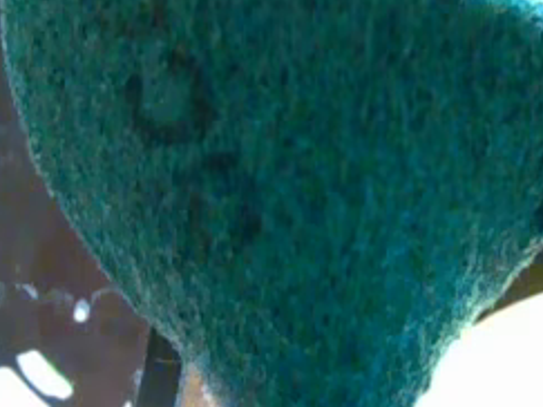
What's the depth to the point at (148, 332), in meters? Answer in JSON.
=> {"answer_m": 0.239}
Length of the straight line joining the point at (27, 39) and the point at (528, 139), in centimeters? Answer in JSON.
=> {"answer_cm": 4.9}
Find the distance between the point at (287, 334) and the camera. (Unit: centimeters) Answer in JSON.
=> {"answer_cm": 6.6}
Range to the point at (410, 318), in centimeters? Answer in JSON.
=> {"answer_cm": 6.5}
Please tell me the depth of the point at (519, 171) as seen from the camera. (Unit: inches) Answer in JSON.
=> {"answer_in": 2.4}
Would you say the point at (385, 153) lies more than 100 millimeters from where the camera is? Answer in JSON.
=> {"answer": false}
